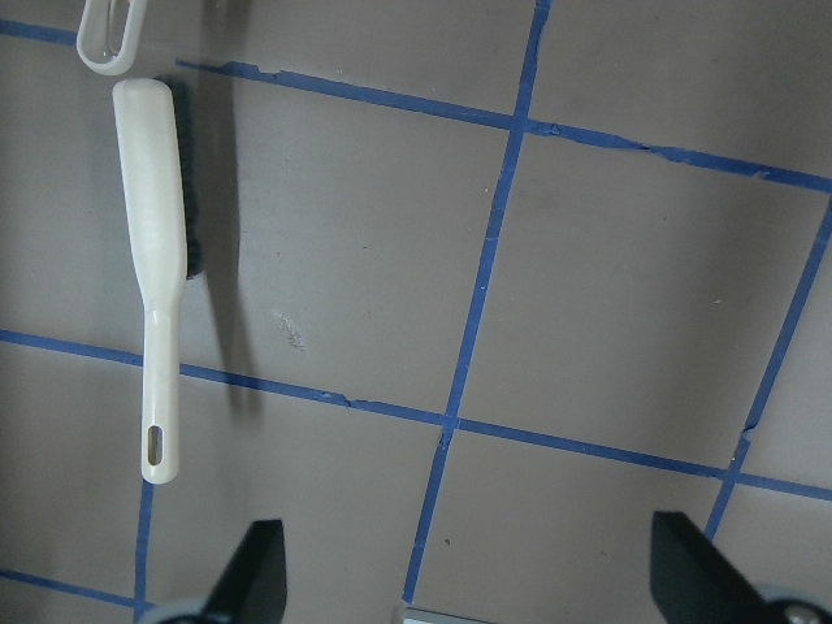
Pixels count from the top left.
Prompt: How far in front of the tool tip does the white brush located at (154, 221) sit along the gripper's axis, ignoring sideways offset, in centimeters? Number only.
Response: 25.9

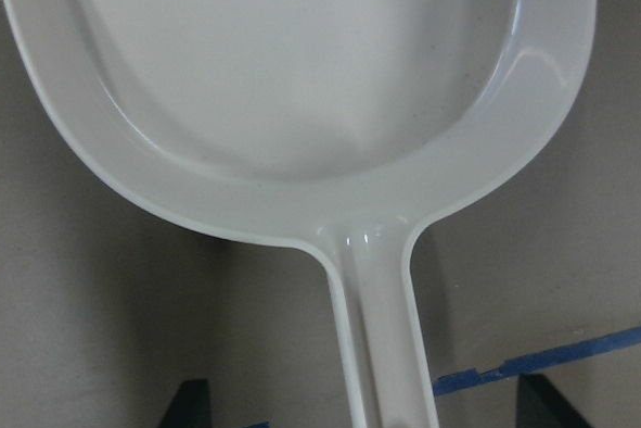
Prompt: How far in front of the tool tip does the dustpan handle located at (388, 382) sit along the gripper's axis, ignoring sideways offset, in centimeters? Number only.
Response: 1.9

